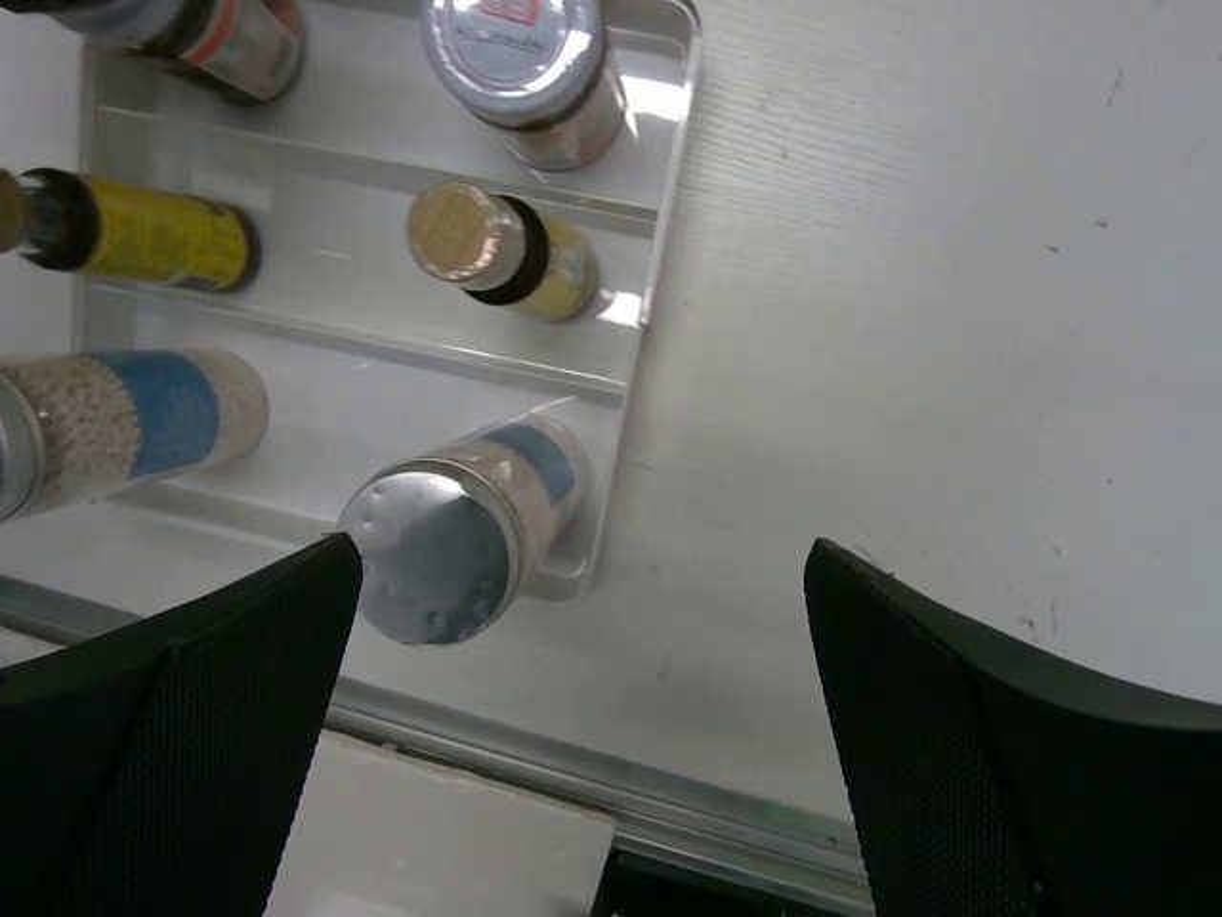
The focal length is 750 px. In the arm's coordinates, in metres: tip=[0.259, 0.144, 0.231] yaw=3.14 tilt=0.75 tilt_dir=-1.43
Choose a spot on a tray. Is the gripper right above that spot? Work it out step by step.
Tray: pixel (379, 362)
Spot straight below the gripper: (658, 439)
Offset right in the picture ~ -0.139 m
Offset up in the picture ~ 0.038 m
Picture right, in the arm's axes = (cos(yaw), sin(yaw)) = (cos(3.14), sin(3.14)) = (-1.000, 0.002)
Picture up, in the arm's axes = (-sin(yaw), cos(yaw)) = (-0.002, -1.000)
Move = offset right * picture right + offset up * picture up = -0.139 * (-1.000, 0.002) + 0.038 * (-0.002, -1.000) = (0.139, -0.038) m
Goal = tip + move = (0.259, 0.144) + (0.139, -0.038) = (0.398, 0.106) m
Length of the move = sqrt(0.139**2 + (-0.038)**2) = 0.144 m
Lined up (within 0.02 m)? 0.144 >= 0.02, so no
